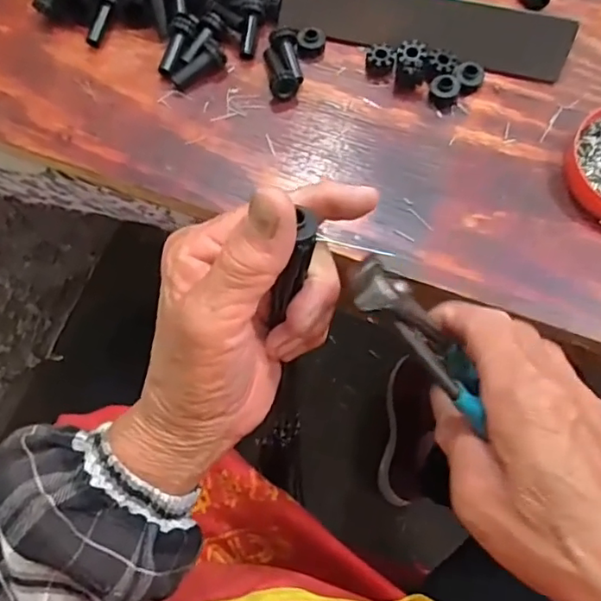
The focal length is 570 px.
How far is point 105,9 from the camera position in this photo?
0.390 m

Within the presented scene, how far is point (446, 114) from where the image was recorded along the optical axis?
374mm

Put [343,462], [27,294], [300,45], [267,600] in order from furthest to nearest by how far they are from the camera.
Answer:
[27,294] → [343,462] → [300,45] → [267,600]

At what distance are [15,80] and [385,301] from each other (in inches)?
12.60

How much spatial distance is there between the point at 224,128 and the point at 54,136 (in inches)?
4.29

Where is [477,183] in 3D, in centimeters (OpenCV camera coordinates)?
(10.9, -7.2, 35.3)

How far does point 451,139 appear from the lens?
14.43 inches

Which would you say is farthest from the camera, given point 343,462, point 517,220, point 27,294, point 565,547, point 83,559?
point 27,294

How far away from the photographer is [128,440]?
24.7 cm

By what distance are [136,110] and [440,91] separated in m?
0.197

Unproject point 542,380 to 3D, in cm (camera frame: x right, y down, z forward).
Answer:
(9.3, 3.1, 22.0)

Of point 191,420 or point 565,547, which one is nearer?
point 565,547

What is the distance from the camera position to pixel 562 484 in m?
0.204

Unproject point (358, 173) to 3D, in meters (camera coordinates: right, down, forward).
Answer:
(0.036, -0.079, 0.360)

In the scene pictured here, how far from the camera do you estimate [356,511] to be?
778mm

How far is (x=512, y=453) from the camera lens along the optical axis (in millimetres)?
214

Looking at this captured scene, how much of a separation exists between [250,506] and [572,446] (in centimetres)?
26.7

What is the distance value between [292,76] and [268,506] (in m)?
0.293

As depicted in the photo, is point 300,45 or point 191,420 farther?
point 300,45

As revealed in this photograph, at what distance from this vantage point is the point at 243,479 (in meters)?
0.423

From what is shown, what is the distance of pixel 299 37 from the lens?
1.262 ft

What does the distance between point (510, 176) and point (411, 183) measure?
61 millimetres

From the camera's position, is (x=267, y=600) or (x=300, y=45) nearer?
(x=267, y=600)
